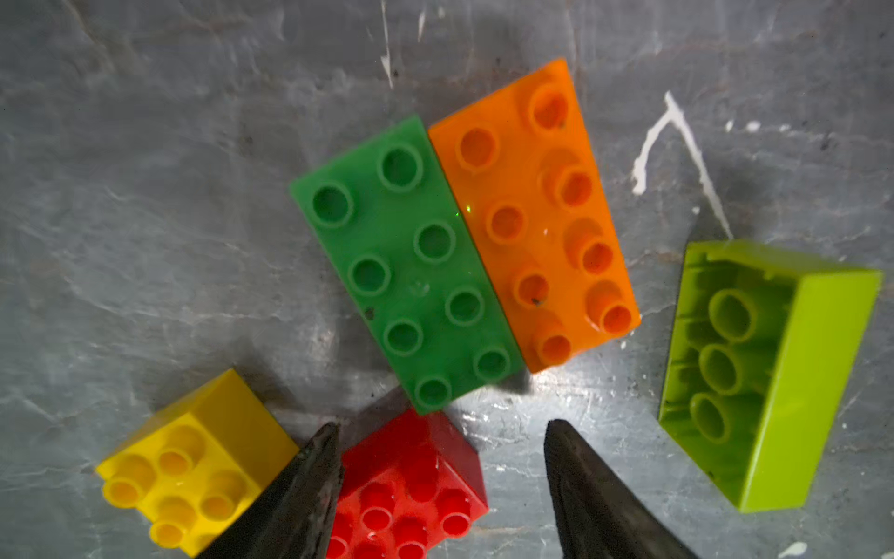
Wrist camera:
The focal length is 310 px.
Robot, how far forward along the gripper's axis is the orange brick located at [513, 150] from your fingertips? Roughly 0.007 metres
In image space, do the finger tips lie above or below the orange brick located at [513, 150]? Below
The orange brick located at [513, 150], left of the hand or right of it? Right
